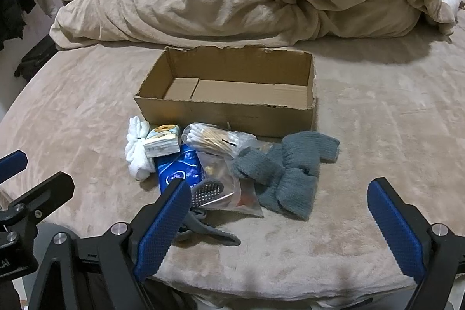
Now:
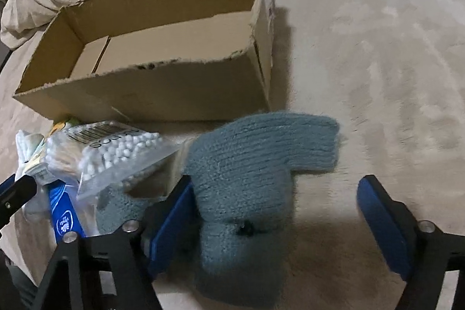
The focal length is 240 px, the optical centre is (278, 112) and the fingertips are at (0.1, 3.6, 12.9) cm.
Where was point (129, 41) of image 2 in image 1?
[217, 86]
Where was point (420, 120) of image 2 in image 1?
[376, 146]
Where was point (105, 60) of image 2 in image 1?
[198, 92]
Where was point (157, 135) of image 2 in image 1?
[254, 136]
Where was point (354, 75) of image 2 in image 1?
[347, 124]
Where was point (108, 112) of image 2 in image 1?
[219, 122]
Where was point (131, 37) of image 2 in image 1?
[217, 83]
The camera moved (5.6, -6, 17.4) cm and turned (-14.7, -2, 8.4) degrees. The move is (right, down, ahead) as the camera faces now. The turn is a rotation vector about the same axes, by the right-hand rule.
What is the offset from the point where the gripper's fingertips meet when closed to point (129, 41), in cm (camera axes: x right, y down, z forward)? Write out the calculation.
Same point in image 1: (217, 86)
Lens distortion: too large to triangulate
Estimated depth ≈ 21.5 cm
Right of the camera ≈ -16.1 cm
Down from the camera ≈ -7.7 cm
Offset = (right, down, depth) − fingertips = (-16.1, -7.7, 21.5) − (0.1, 3.6, 12.9) = (-16.2, -11.3, 8.6) cm
Between the fingers? no
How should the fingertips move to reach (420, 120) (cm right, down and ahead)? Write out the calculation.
Same point in image 1: (376, 146)
Lens distortion: significant, but it mostly cancels in the depth
Corrected for the turn = (376, 146) rotated by (14.7, 2, -8.4) degrees = (386, 69)
Parallax in y = 69 − 120 = -51 px
Pixels from centre = 69 − 112 = -43 px
Depth = (focal length × move down − pixels from centre × move ahead) ÷ parallax = (240 × (-6) − (-43) × 17.4) ÷ (-51) = (-1440 − (-748.2)) ÷ (-51) = -691.8 ÷ (-51) = 13.6 cm
Right of the camera ≈ 9.3 cm
Down from the camera ≈ 0.5 cm
Offset = (right, down, depth) − fingertips = (9.3, 0.5, 13.6) − (0.1, 3.6, 12.9) = (9.2, -3.1, 0.7) cm
Between the fingers? no
